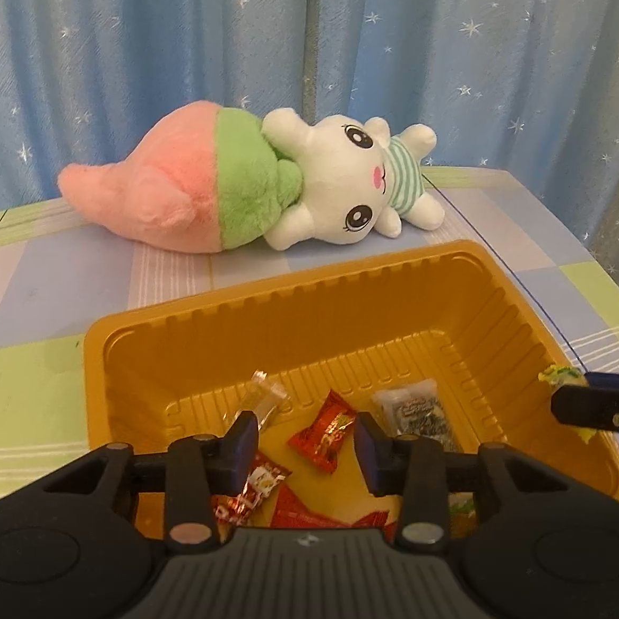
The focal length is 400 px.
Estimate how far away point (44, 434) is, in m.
0.23
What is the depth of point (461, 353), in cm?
28.7
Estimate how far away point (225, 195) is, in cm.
28.9
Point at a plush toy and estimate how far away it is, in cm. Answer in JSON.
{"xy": [265, 190], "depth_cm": 30.5}
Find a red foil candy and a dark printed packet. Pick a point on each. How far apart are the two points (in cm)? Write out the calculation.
Red foil candy: at (326, 437), depth ~ 23.0 cm
Dark printed packet: at (416, 413), depth ~ 23.4 cm
Gap across the image ~ 5.7 cm
Depth gap = 23.4 - 23.0 = 0.4 cm
Total distance = sqrt(gap across the image**2 + depth gap**2) = sqrt(5.7**2 + 0.4**2) = 5.7 cm
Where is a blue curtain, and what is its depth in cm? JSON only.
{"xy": [318, 68], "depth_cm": 44.3}
